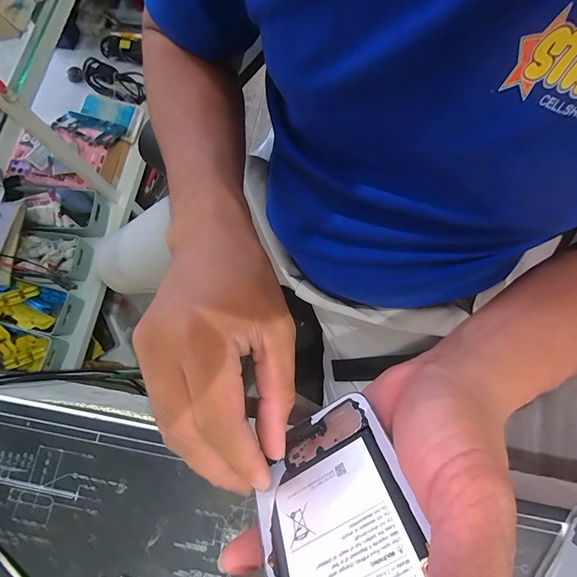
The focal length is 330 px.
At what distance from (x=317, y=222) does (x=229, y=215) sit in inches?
4.61

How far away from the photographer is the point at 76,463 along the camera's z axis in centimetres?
27.7

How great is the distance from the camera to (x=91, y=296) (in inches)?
33.06

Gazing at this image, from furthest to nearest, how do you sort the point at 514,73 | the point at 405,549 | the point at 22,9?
the point at 22,9 > the point at 514,73 > the point at 405,549

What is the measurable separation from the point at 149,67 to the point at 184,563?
410mm

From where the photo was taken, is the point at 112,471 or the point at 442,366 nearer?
the point at 442,366

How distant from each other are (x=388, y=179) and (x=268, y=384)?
0.519 feet

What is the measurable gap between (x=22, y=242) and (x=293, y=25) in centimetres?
86.3

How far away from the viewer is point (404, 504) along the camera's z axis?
0.435 feet

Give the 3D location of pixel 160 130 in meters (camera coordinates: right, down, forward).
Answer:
(-0.106, -0.131, 0.272)

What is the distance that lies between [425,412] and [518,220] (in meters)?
0.14

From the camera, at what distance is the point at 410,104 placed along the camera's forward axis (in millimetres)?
176

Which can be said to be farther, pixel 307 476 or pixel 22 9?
pixel 22 9

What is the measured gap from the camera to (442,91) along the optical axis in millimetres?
164

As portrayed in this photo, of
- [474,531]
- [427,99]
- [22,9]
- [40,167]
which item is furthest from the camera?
[40,167]

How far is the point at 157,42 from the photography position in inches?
11.14

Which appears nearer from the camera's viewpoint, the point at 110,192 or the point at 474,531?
the point at 474,531

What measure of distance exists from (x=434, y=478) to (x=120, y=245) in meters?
0.56

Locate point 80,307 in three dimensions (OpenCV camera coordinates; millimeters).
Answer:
(-524, 48, 825)

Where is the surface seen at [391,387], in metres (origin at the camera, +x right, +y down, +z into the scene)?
(0.055, 0.053, 0.175)

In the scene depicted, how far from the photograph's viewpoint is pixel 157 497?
271mm

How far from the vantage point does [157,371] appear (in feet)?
0.49

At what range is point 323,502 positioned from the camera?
5.92 inches
